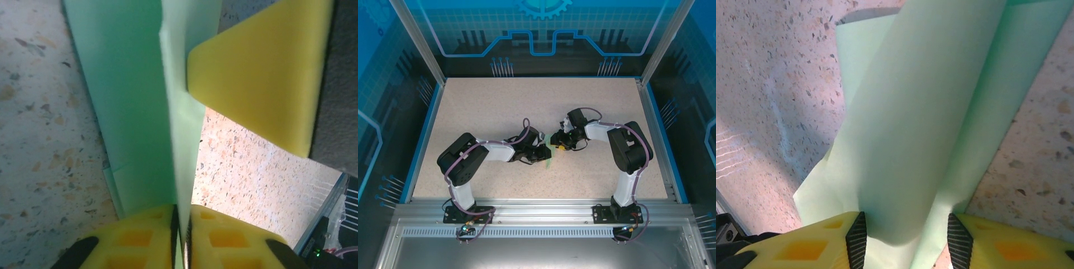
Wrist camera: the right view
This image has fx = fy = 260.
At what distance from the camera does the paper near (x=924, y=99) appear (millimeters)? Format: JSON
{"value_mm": 72}
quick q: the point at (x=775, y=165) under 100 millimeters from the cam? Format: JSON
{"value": false}
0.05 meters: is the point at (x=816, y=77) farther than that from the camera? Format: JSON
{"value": true}
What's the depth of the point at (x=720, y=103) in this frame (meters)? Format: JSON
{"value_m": 0.28}
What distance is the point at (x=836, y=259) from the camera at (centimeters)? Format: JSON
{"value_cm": 6}
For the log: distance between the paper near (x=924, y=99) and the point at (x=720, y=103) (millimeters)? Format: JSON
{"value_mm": 283}
